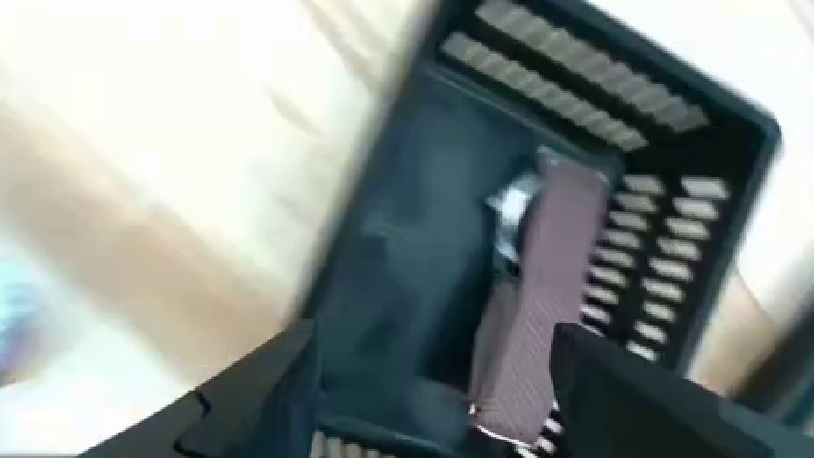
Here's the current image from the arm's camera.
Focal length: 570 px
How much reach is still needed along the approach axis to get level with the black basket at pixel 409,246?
Approximately 8.8 centimetres.

